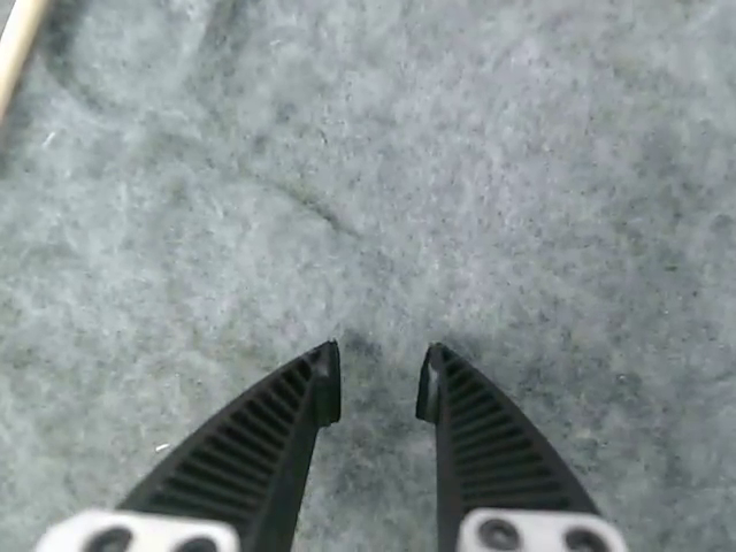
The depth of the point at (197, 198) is 13.5 centimetres.
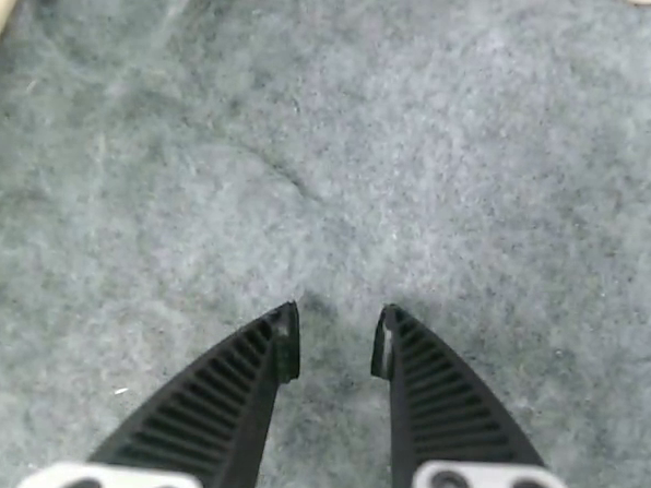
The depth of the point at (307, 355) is 13.1 centimetres.
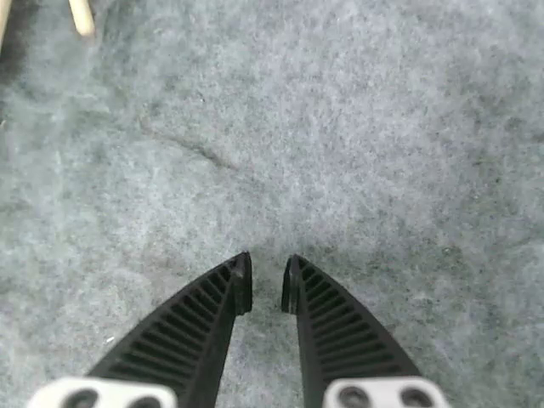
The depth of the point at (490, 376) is 12.6 centimetres.
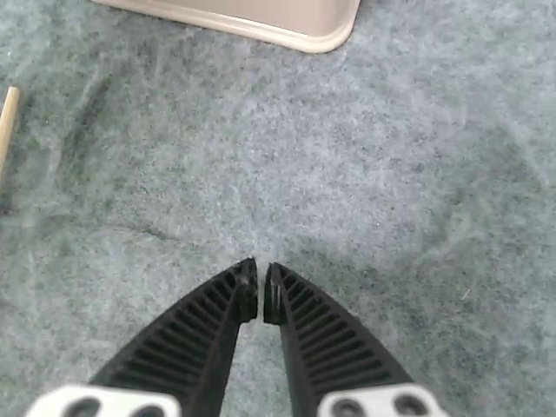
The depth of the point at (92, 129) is 18.2 centimetres.
